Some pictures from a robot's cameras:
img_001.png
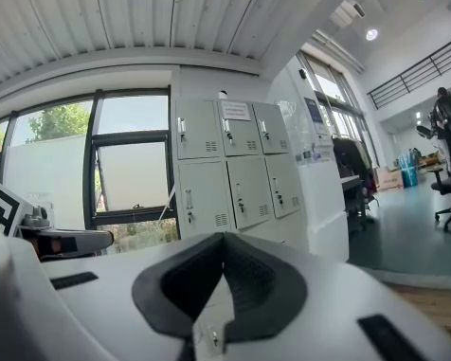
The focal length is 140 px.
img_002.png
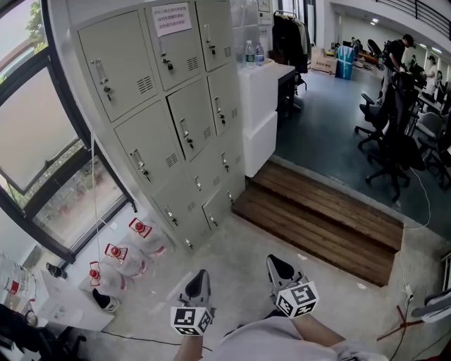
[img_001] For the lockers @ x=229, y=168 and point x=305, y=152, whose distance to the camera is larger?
point x=305, y=152
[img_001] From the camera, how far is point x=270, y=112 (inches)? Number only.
42.1
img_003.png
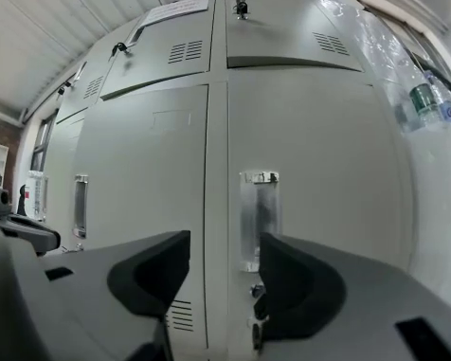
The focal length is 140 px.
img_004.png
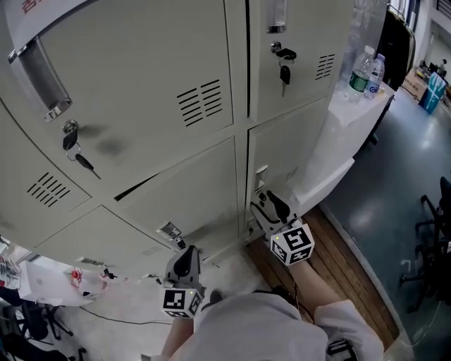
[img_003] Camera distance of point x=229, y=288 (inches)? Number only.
6.0
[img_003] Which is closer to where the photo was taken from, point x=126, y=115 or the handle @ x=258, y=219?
handle @ x=258, y=219
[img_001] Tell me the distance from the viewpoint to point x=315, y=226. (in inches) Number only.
38.7
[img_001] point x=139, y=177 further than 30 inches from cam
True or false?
true
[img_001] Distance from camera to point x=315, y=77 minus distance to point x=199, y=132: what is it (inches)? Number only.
72.4
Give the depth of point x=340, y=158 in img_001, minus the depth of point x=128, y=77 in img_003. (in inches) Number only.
65.7
